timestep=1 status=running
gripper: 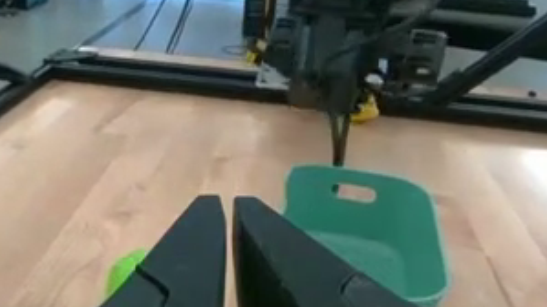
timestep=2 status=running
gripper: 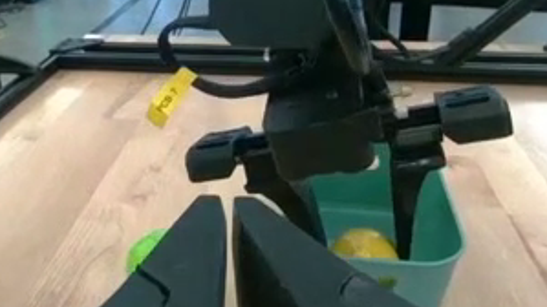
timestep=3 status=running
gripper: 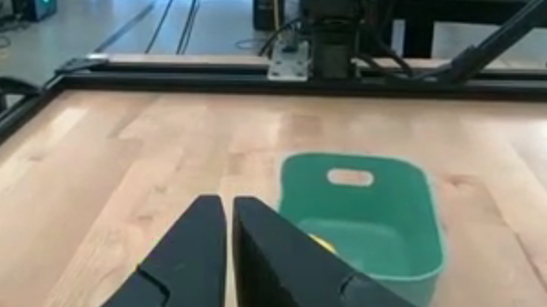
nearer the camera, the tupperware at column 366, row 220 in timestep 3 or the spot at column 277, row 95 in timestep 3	The tupperware at column 366, row 220 in timestep 3.
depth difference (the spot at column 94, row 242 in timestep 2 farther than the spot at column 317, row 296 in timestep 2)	35.2 cm.
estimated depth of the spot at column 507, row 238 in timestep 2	45.8 cm.
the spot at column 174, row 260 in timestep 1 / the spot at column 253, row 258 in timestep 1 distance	1.4 cm.
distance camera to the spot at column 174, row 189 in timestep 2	49.6 cm.
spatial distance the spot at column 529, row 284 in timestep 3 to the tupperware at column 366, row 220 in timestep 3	11.5 cm.
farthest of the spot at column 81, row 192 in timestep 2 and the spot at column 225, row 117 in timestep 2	The spot at column 225, row 117 in timestep 2.
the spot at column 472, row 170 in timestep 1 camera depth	63.9 cm.
